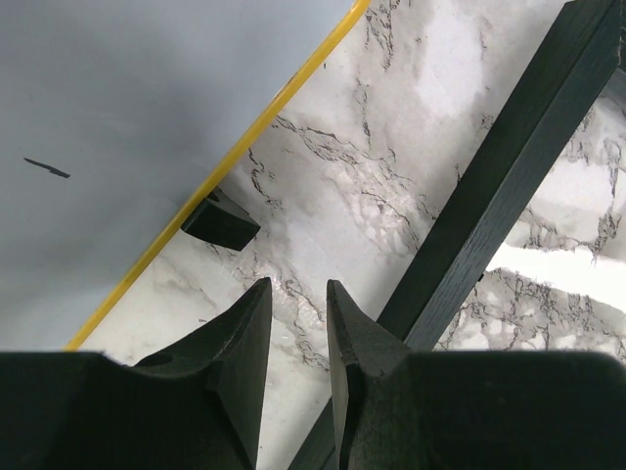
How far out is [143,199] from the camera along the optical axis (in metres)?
0.118

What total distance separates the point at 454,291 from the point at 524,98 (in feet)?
0.288

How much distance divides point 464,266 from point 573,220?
8.4 centimetres

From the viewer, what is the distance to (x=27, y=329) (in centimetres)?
12.5

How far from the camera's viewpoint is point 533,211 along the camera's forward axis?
0.643 ft

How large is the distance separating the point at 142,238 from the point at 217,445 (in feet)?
0.272

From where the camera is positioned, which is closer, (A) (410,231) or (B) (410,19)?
(B) (410,19)

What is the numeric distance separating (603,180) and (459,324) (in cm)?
10.7

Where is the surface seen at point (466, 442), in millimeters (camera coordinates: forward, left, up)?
(29, -11, -15)

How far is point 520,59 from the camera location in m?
0.164

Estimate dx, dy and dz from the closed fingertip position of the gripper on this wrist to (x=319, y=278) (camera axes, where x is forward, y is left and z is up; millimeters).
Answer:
(36, -8, 0)

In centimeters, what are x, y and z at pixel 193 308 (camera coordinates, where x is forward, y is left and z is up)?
(17.7, 5.7, -3.2)

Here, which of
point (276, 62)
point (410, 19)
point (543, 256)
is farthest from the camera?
point (543, 256)

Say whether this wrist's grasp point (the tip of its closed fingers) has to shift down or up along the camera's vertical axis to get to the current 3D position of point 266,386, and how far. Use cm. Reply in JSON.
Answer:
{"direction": "down", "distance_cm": 5.9}

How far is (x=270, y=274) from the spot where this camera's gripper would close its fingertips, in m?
0.033

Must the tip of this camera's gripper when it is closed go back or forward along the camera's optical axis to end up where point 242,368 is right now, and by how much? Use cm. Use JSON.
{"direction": "back", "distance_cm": 6.1}

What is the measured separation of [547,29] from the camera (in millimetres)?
161

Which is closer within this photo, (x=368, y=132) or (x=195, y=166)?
(x=195, y=166)

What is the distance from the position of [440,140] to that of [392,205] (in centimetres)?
3.5

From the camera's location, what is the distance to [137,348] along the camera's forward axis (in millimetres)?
179

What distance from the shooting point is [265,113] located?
0.126 meters

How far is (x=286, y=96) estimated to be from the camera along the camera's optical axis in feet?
0.412

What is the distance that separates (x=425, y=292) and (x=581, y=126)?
11.1 cm

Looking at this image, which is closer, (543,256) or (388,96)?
(388,96)

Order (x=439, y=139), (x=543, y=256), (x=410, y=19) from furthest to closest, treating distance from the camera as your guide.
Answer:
(x=543, y=256)
(x=439, y=139)
(x=410, y=19)

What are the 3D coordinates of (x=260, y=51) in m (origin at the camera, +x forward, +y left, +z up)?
(0.109, 0.016, 0.054)

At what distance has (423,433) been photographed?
30 millimetres
